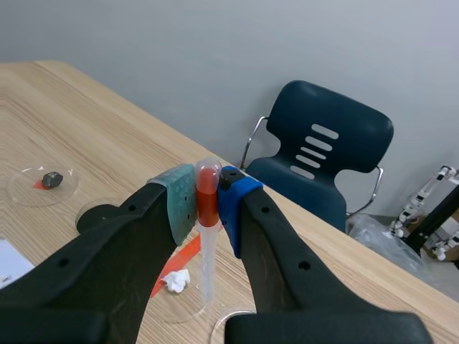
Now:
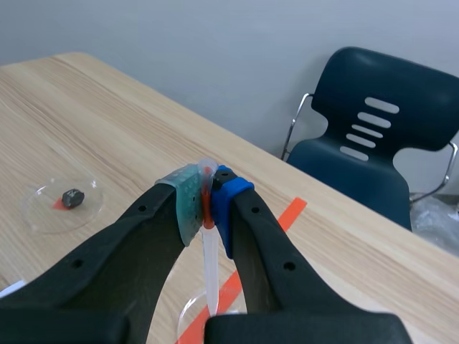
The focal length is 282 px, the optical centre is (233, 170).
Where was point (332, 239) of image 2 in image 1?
hidden
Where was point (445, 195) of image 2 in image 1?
[382, 216]
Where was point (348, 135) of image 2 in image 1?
[297, 156]
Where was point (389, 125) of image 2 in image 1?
[330, 149]
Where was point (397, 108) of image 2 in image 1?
[337, 135]
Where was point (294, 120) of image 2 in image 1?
[250, 139]
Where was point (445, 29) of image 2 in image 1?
[374, 75]
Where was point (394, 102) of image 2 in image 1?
[335, 129]
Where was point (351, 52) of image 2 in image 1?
[300, 85]
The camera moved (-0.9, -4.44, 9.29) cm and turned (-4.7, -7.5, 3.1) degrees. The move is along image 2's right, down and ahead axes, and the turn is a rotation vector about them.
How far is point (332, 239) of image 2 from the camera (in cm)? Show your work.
In image 1: hidden, so can't triangulate
Depth ≈ 39.2 cm
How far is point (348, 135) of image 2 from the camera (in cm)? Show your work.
In image 1: (297, 156)
Lens distortion: small
Corrected for the turn = (297, 156) rotated by (4.7, 7.5, -3.1) degrees = (336, 127)
Parallax in x = 336 − 348 = -12 px
Pixels from centre = 336 − 233 = 103 px
Depth = (focal length × move right − pixels from centre × move ahead) ÷ parallax = (282 × (-0.9) − 103 × 9.29) ÷ (-12) = (-253.8 − 956.87) ÷ (-12) = -1210.67 ÷ (-12) = 100.9 cm
